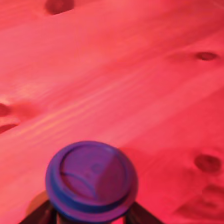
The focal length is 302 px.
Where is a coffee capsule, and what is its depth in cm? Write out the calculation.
Position in the image: (92, 183)
Edges: (52, 204), (135, 169)
Apparent span = sqrt((135 - 52)^2 + (204 - 169)^2) = 90 px
Real span: about 3.1 cm
Distance = focal length * real span / apparent span = 302 * 3.1 / 90 = 10.4 cm
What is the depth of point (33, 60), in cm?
22.0
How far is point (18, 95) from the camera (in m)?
0.20
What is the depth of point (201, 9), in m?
0.28
